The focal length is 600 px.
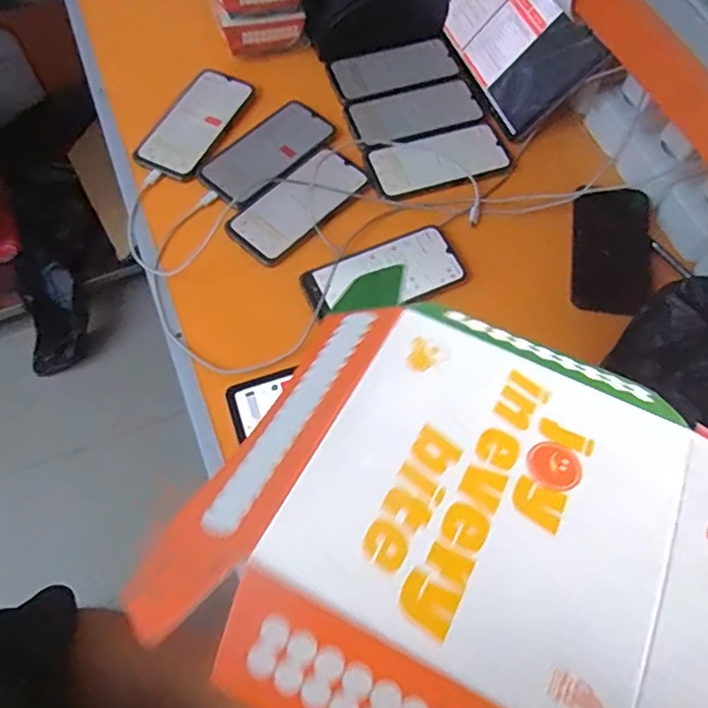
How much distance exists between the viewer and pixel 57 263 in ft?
4.836

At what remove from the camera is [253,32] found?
0.766m

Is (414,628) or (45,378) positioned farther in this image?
(45,378)

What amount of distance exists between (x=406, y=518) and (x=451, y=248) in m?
0.512

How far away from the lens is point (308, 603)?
16.5cm

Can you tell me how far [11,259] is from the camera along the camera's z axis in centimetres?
146.6

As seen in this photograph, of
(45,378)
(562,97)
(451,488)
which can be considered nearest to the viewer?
(451,488)

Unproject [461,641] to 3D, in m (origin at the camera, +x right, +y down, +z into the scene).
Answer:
(0.029, 0.077, 0.160)

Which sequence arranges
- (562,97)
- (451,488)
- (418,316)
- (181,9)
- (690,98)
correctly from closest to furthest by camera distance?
(451,488) → (418,316) → (690,98) → (562,97) → (181,9)

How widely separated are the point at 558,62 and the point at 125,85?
61.5cm

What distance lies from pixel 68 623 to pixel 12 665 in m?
0.055

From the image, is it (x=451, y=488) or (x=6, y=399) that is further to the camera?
(x=6, y=399)

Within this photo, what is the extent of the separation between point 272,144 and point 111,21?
37.1cm

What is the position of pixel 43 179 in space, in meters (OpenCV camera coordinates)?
(-0.790, -0.445, 1.527)

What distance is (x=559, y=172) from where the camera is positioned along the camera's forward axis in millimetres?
714

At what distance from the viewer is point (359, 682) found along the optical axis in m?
0.160

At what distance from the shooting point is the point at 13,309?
147.4 centimetres

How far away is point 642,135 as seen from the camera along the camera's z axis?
2.242 feet

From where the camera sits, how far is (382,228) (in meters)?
0.679

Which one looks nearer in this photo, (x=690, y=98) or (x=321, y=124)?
(x=690, y=98)

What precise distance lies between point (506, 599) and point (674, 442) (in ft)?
0.268

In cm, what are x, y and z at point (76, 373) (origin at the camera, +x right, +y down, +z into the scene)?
(-71.6, 5.0, 154.6)

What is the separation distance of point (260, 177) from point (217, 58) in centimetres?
35.8
